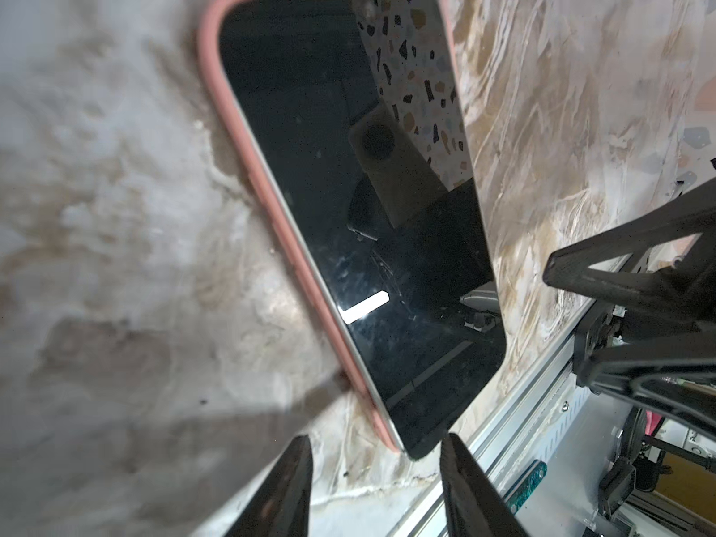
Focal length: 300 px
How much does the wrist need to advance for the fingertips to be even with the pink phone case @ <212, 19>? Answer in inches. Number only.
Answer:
0.6
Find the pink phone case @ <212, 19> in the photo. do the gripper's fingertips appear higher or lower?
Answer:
lower
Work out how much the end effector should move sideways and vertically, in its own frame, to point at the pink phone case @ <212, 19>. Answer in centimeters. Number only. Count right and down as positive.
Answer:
[-3.3, -10.5]
